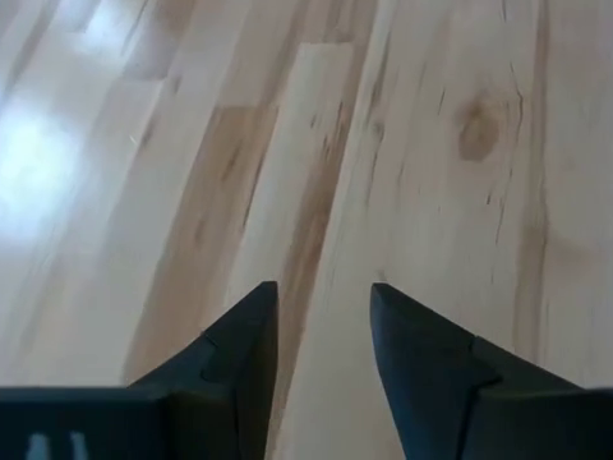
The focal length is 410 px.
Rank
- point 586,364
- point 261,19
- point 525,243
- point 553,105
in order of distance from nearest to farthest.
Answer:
point 586,364 < point 525,243 < point 553,105 < point 261,19

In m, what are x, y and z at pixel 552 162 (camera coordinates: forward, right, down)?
(0.194, 0.114, -0.031)

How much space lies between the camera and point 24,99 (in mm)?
300

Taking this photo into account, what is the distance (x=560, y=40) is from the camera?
21.7cm

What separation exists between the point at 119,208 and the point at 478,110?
8.12 inches

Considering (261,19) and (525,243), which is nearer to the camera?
(525,243)

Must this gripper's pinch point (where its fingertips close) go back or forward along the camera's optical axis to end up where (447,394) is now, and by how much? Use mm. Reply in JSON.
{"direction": "back", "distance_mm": 42}

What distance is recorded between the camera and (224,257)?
0.21m

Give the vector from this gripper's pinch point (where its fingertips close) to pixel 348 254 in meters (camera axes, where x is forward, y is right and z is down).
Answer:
(0.090, 0.013, -0.008)

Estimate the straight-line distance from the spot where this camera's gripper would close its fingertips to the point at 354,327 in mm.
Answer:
82

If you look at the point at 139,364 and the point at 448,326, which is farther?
the point at 139,364

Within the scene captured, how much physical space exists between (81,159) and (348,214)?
0.18 meters

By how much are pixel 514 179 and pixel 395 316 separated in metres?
0.14

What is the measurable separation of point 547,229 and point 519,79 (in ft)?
0.27

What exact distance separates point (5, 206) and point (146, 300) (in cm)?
13.5

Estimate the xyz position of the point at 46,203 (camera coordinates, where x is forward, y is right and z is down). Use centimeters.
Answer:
(25.7, -16.6, -1.7)

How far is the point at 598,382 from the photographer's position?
6.25 inches

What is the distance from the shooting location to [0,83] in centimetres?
31.4

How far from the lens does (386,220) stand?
0.20 m

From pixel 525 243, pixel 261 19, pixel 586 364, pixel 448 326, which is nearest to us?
pixel 448 326

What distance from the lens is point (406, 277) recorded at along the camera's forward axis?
0.623ft

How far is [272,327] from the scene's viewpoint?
8.8cm

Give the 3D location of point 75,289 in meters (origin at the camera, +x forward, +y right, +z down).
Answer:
(0.228, -0.130, 0.033)

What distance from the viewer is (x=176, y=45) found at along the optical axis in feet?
0.93

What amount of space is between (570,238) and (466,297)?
51 millimetres

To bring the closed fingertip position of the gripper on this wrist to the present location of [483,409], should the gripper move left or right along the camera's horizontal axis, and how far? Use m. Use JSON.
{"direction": "right", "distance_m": 0.018}

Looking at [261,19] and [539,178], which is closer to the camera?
[539,178]
